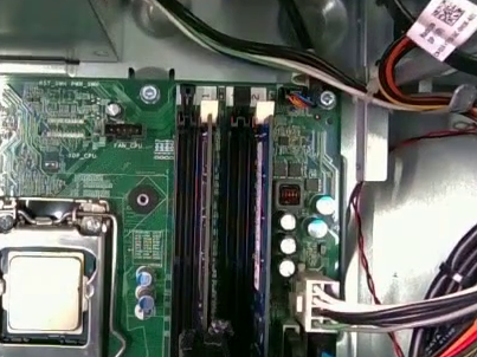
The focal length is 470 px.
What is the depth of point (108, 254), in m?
0.189
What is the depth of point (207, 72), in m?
0.201
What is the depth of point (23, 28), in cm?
16.1
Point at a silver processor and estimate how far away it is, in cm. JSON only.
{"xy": [45, 292], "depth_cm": 18.5}
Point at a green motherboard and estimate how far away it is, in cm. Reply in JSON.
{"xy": [69, 131], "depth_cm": 19.3}
